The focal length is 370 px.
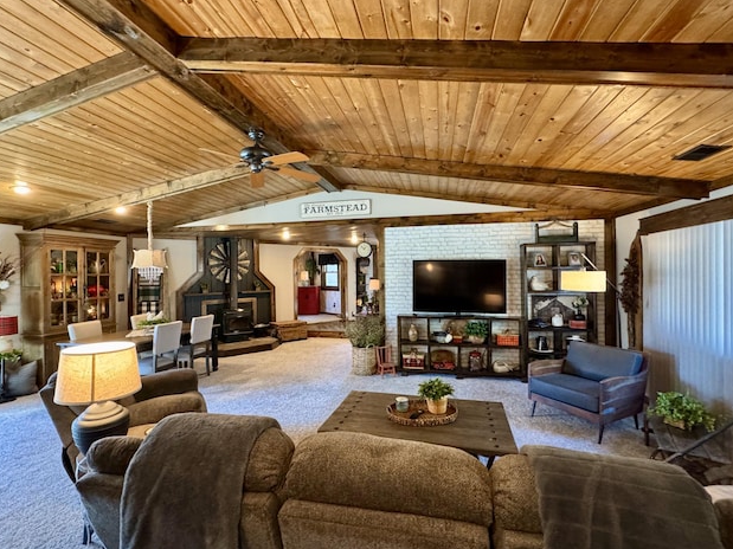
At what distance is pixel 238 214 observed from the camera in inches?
275

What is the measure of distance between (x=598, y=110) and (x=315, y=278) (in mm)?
11435

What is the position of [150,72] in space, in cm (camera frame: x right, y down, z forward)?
(-142, -132, 240)

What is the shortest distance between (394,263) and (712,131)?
421cm

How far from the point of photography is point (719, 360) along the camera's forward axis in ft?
10.7

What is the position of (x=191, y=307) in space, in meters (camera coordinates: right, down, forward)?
(-3.70, 0.69, 7.70)

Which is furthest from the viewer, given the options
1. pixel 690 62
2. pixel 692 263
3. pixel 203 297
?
pixel 203 297

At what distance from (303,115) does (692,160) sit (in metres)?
3.19

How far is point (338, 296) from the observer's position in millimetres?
12437

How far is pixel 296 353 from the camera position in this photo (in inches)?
294

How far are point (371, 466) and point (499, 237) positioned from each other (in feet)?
16.6

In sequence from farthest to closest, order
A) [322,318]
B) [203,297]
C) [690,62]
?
1. [322,318]
2. [203,297]
3. [690,62]

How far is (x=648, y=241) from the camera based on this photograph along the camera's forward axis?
4383 mm

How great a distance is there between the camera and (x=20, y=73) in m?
2.41

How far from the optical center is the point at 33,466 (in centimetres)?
305

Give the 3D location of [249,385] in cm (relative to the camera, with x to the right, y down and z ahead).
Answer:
(-170, 161, 530)

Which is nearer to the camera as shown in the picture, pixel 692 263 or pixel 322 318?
pixel 692 263

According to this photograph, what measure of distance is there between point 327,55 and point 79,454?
285 centimetres

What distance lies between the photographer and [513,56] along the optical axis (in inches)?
75.6

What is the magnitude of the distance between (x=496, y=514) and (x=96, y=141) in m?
4.23

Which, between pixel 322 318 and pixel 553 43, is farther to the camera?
pixel 322 318

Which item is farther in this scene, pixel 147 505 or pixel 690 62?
pixel 690 62

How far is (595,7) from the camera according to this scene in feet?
5.27
